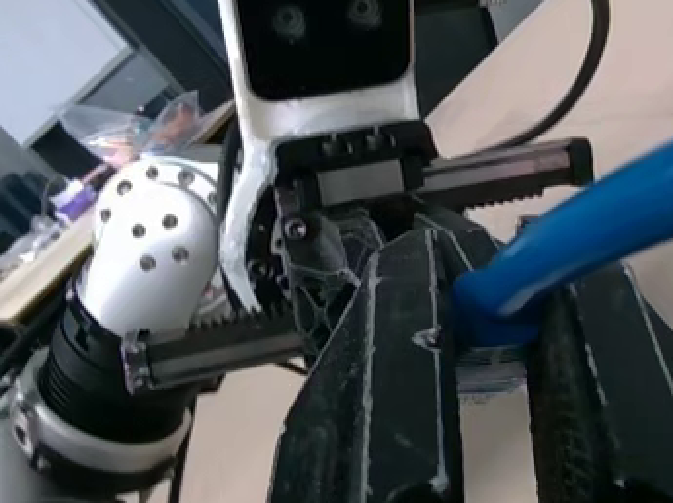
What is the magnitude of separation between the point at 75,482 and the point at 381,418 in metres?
0.26

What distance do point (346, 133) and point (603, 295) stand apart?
0.372 feet

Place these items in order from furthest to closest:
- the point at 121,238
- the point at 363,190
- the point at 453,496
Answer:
the point at 121,238 > the point at 363,190 > the point at 453,496

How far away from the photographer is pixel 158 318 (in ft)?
0.90

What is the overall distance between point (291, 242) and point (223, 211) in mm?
96

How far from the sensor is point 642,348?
67 mm

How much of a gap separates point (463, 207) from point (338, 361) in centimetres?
12.5

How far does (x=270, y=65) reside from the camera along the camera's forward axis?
178mm

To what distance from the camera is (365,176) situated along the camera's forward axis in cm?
17.6

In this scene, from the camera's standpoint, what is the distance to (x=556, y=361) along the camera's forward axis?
0.229 ft

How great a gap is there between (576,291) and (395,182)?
106mm

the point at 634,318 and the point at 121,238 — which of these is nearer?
the point at 634,318

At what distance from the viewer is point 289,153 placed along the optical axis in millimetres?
177

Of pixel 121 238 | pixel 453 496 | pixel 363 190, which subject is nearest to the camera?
pixel 453 496

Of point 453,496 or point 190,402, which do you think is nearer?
point 453,496

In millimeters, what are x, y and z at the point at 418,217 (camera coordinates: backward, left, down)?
(-172, -18, -8)

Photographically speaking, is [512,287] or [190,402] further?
[190,402]

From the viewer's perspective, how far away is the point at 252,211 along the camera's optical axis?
19.4cm

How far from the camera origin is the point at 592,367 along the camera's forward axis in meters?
0.07

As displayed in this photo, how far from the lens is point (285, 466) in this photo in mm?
65

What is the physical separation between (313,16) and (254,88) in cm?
2.2

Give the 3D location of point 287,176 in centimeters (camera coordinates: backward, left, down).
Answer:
(-17.7, 1.1, -1.7)

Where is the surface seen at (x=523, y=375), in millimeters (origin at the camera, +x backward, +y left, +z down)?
(-82, -20, 13)
